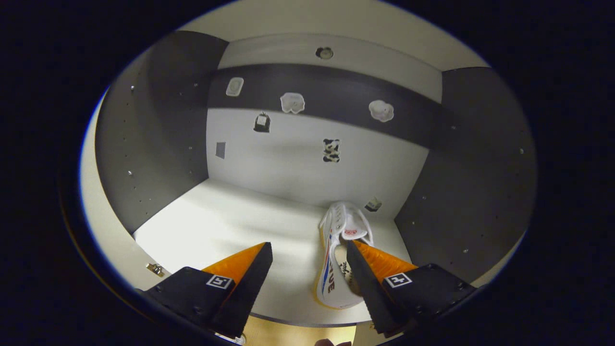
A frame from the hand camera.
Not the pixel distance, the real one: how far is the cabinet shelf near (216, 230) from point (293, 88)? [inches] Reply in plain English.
Close to 12.3 in.
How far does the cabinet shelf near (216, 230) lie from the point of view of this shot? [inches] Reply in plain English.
Maybe 8.1 in.
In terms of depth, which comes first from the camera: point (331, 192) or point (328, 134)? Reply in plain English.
Point (328, 134).
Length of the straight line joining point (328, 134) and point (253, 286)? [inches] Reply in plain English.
About 10.8 in apart.
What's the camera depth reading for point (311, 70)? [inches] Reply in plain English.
It's 8.7 in away.
